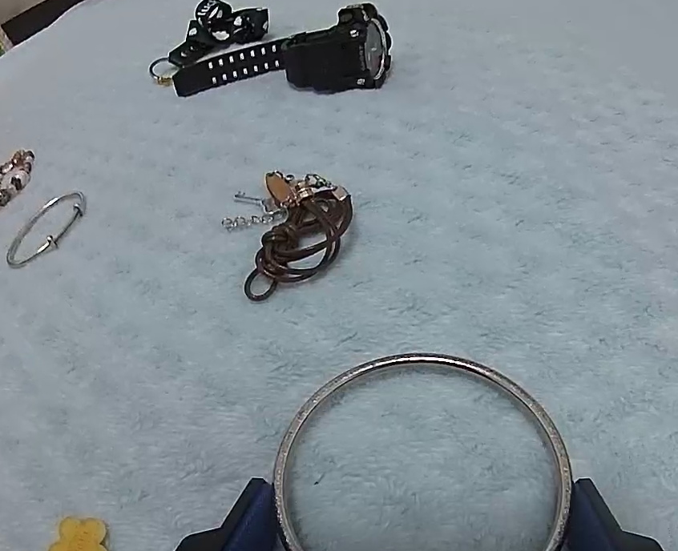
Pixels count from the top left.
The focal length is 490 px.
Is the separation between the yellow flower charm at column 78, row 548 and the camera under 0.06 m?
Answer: no
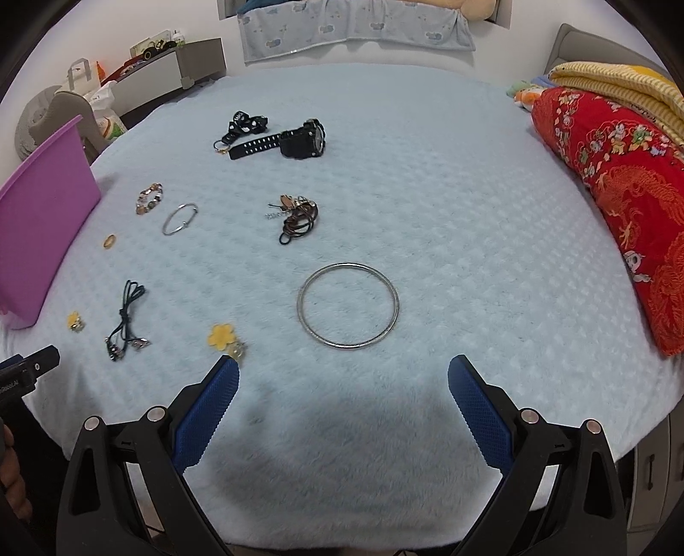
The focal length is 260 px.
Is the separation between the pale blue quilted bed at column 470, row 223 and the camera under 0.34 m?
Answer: yes
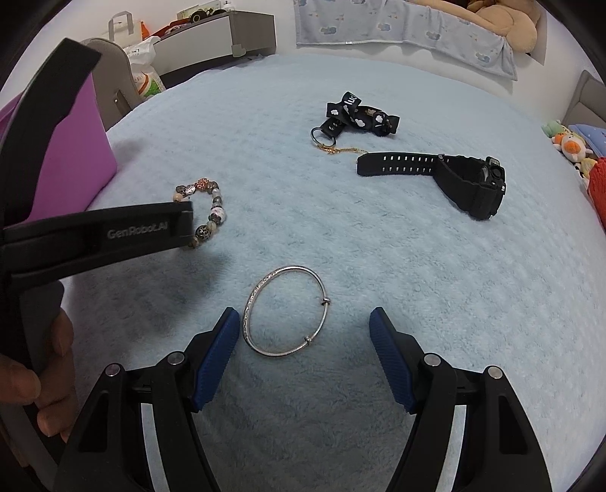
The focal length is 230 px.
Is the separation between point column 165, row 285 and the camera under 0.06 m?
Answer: no
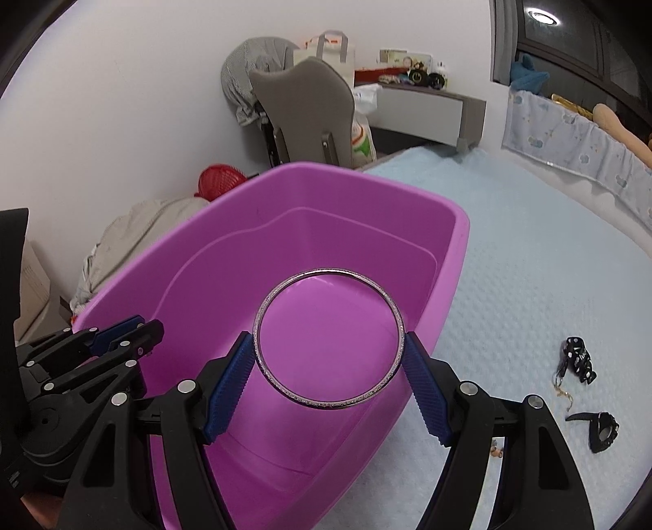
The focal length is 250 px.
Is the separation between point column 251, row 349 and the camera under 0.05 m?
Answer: no
